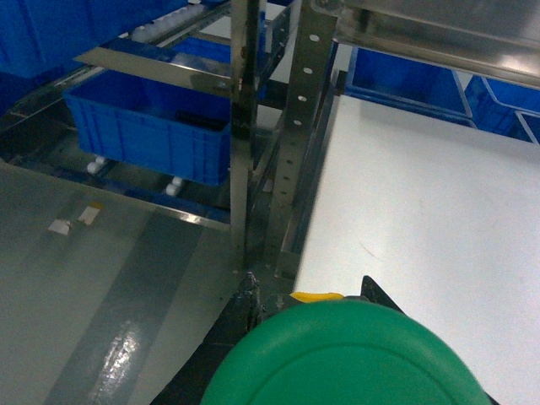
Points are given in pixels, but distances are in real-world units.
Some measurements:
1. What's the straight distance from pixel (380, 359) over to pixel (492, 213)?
about 34.5 centimeters
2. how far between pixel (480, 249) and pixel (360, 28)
about 24.1 centimeters
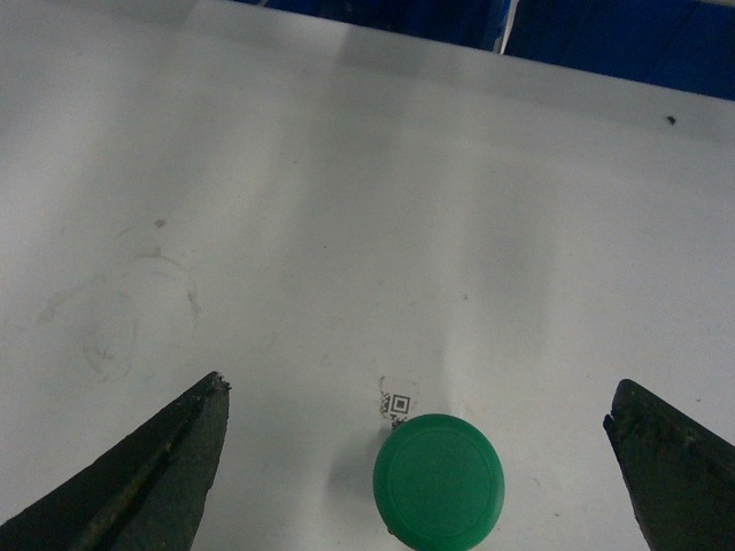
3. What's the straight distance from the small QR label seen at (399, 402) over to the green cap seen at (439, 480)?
about 8.1 centimeters
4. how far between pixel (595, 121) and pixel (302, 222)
about 18.5 centimeters
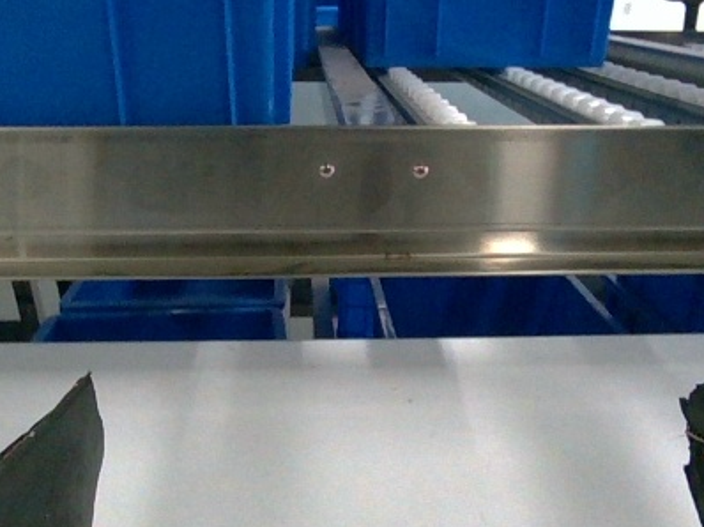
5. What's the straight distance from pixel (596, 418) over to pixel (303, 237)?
about 22.2 centimeters
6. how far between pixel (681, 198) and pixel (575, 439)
about 16.3 centimeters
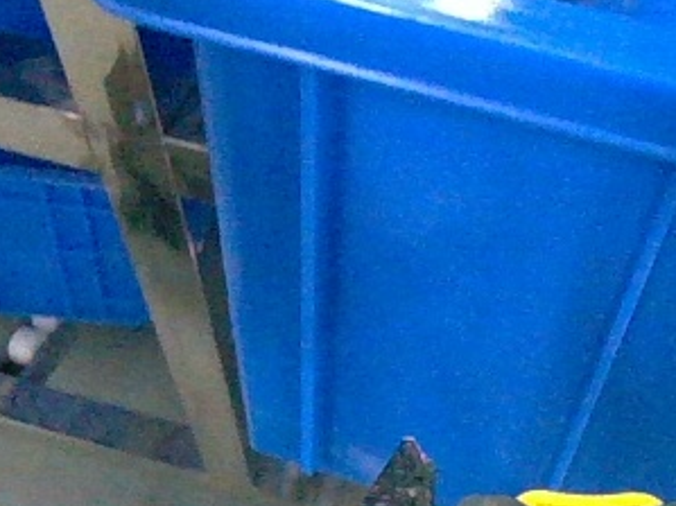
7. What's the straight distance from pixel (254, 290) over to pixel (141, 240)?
about 25.6 centimeters
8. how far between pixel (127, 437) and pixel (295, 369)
about 57.0 centimeters
